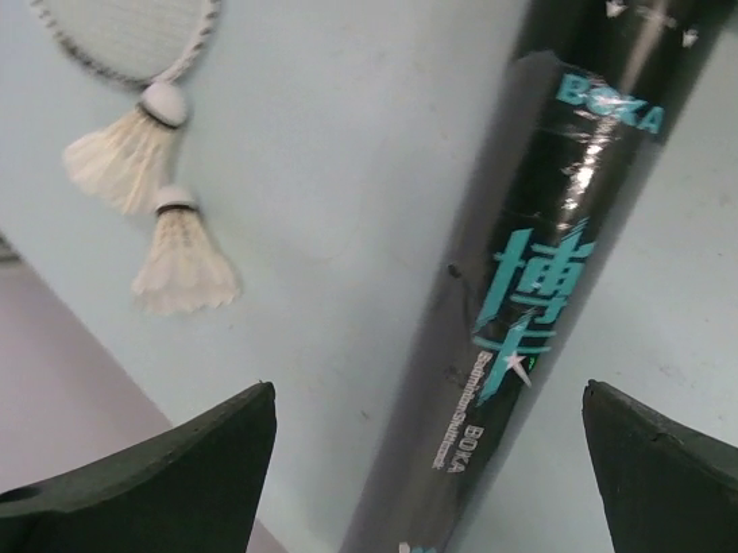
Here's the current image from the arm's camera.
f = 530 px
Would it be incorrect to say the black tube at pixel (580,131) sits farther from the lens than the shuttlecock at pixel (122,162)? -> Yes.
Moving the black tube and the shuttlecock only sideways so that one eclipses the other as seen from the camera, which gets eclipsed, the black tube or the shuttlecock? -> The shuttlecock.
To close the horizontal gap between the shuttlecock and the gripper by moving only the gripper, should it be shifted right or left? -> Left.
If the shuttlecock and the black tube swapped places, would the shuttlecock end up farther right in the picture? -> Yes.
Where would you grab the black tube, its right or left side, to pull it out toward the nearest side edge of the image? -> Right.
